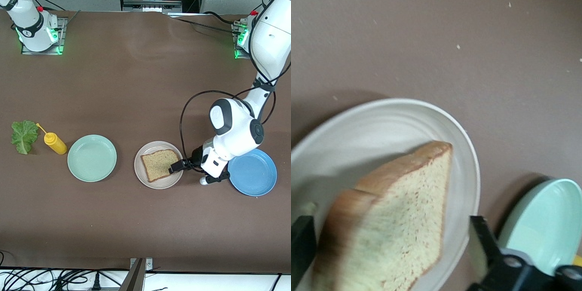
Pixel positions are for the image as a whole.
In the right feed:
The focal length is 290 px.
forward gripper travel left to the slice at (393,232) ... 19 millimetres
